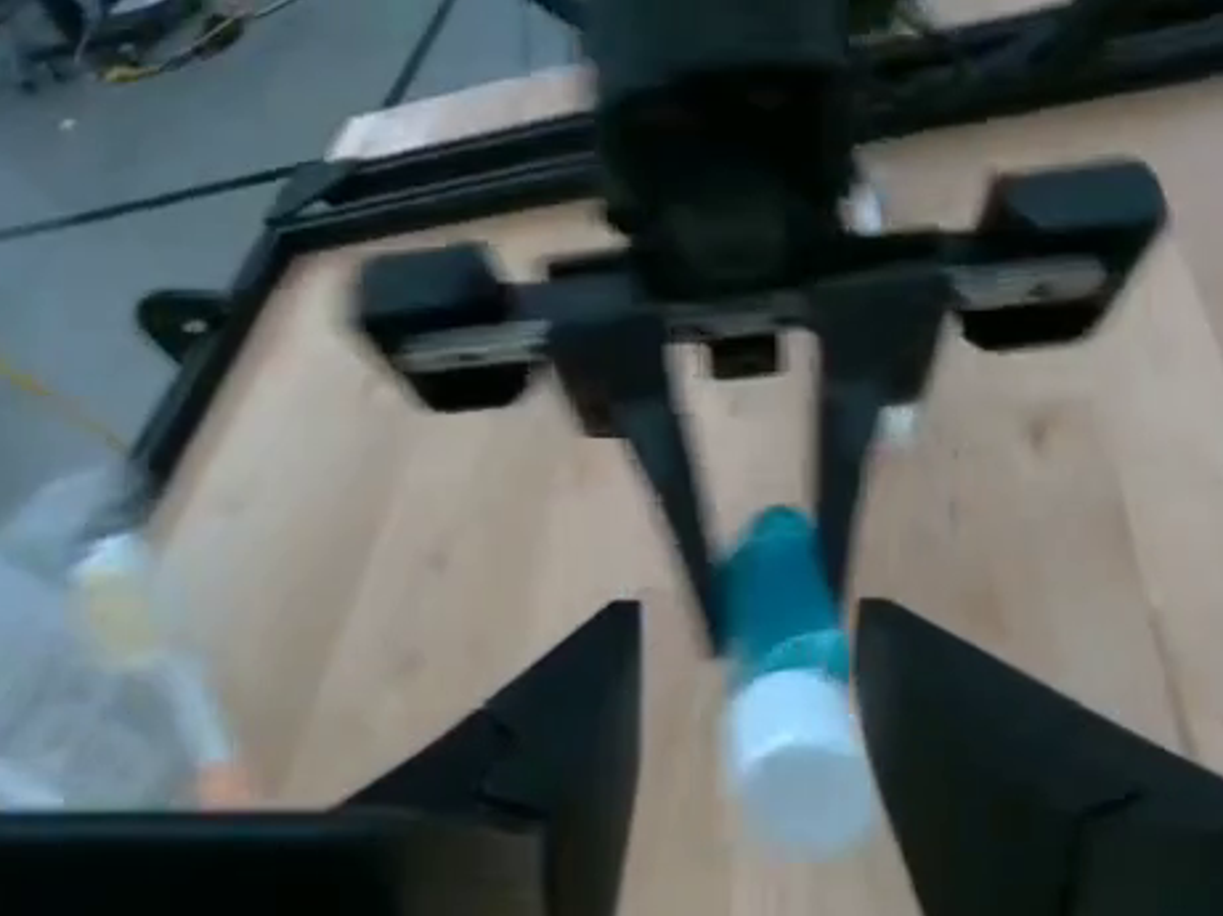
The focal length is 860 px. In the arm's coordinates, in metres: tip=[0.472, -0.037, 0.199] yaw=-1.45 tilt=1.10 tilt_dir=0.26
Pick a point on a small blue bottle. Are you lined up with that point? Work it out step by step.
Small blue bottle: pixel (802, 784)
Spot straight below the gripper: (783, 728)
Error right in the picture ≈ 0.001 m
Error up in the picture ≈ -0.007 m
Picture right, in the arm's axes = (cos(yaw), sin(yaw)) = (cos(-1.45), sin(-1.45)) = (0.121, -0.993)
Picture up, in the arm's axes = (-sin(yaw), cos(yaw)) = (0.993, 0.121)
Move = error right × picture right + error up × picture up = 0.001 × (0.121, -0.993) + (-0.007) × (0.993, 0.121) = (-0.007, -0.002) m
Goal = tip + move = (0.472, -0.037) + (-0.007, -0.002) = (0.465, -0.039) m
Length of the move = √((-0.007)² + (-0.002)²) = 0.007 m
Lined up (within 0.02 m)? 0.007 < 0.02, so yes
